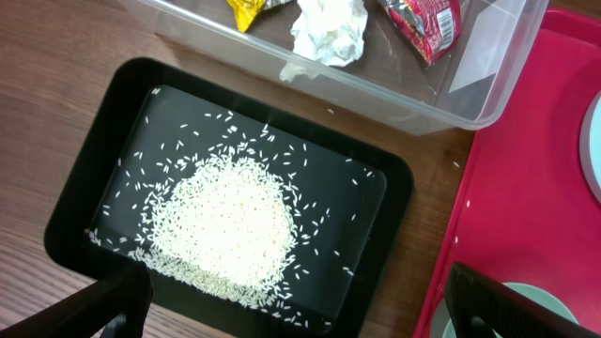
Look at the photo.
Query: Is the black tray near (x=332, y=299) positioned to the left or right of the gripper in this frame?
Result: Right
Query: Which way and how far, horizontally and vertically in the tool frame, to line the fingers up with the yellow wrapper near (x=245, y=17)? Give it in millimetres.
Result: 52 mm to the left / 76 mm up
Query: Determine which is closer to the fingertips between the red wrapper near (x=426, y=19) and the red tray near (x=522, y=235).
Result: The red wrapper
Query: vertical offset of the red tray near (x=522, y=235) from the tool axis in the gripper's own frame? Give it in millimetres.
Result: 113 mm down
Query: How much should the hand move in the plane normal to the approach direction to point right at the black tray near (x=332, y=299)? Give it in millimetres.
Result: 30 mm to the right / 162 mm down
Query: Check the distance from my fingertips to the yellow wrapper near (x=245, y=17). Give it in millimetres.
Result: 266 mm
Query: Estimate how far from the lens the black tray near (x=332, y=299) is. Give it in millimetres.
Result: 284 mm
